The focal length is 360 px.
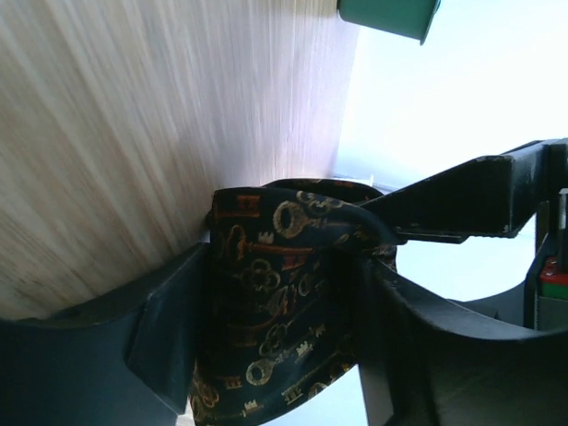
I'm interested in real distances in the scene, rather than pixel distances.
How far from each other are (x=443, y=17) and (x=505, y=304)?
1.903ft

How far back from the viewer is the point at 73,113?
0.230ft

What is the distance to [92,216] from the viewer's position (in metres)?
0.084

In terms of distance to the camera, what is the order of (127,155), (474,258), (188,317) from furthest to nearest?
(474,258), (188,317), (127,155)

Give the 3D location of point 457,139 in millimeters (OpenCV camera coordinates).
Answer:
(370, -156, 763)

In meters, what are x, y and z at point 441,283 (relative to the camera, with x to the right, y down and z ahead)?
(0.366, 0.164, 0.839)

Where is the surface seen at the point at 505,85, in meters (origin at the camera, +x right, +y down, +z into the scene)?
(0.397, -0.229, 0.639)

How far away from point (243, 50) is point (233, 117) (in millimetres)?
27

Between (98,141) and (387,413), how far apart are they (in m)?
0.097

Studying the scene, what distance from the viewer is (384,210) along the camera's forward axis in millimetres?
120

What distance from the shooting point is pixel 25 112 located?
0.060 meters

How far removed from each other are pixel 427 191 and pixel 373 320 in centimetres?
4.2

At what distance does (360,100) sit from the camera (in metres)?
0.758

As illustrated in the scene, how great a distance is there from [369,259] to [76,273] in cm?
8.9

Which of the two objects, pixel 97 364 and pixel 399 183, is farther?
pixel 399 183

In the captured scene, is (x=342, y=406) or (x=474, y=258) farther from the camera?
(x=474, y=258)

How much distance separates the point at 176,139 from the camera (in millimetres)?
112

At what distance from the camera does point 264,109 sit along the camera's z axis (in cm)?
19.2

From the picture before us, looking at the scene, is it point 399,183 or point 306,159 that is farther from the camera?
point 399,183

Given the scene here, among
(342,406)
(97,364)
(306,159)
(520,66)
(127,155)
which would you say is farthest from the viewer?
(342,406)

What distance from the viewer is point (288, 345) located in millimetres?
126

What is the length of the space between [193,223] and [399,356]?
9.0 centimetres

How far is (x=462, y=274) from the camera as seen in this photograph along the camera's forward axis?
85.0 cm
